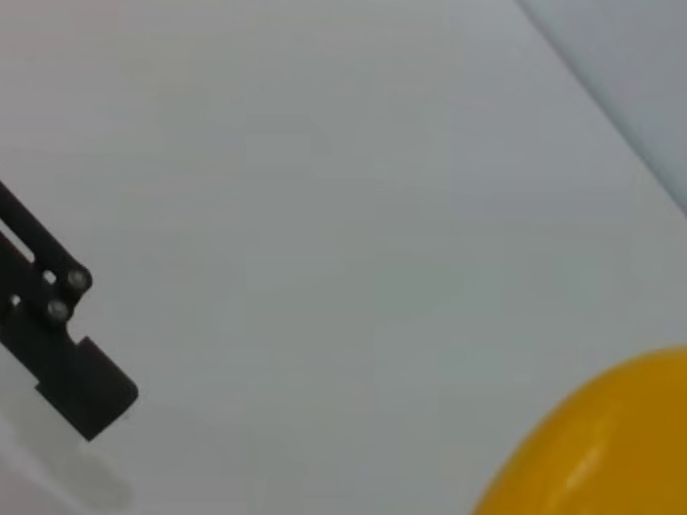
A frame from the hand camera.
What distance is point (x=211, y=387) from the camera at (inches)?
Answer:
About 13.9 inches
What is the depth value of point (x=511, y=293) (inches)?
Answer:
About 17.2 inches
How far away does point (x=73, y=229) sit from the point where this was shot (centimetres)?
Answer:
About 38.3 centimetres
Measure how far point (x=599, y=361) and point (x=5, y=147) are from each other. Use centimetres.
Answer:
About 21.5 centimetres
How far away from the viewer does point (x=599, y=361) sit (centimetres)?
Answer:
About 42.5 centimetres
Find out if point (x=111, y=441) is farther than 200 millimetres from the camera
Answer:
Yes
